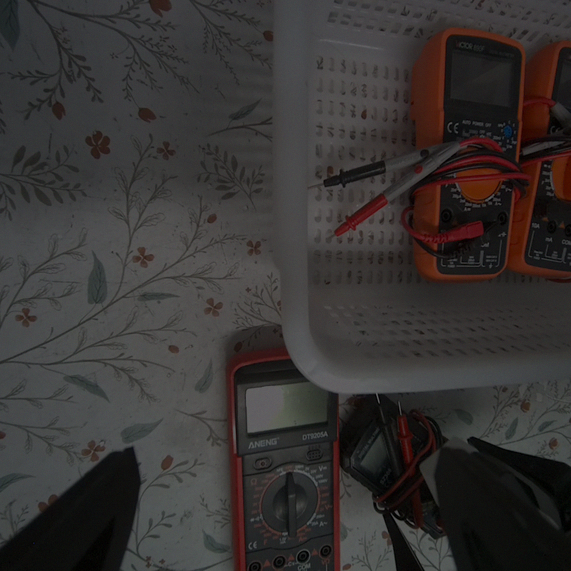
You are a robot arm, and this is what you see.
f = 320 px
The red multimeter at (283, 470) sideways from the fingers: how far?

right by 0.1 cm

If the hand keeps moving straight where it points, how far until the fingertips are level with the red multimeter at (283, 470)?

9.5 cm

